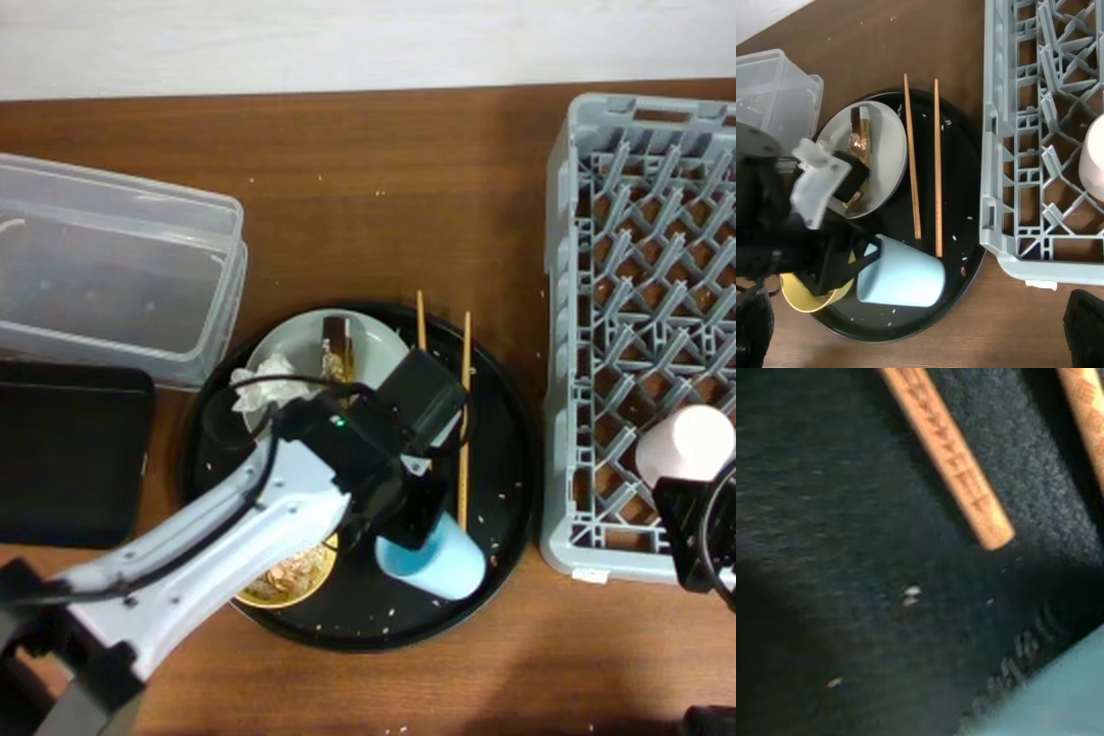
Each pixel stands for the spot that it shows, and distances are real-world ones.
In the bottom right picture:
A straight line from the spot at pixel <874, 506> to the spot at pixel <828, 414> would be 0.9 inches long.
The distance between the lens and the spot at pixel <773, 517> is 5.9 inches.
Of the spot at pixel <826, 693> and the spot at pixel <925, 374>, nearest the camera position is the spot at pixel <925, 374>.
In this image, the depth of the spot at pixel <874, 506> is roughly 6.0 inches.
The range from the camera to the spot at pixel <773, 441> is 5.7 inches.
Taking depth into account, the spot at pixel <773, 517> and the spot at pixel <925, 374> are 1.9 inches apart.
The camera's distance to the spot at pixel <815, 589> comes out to 6.1 inches.
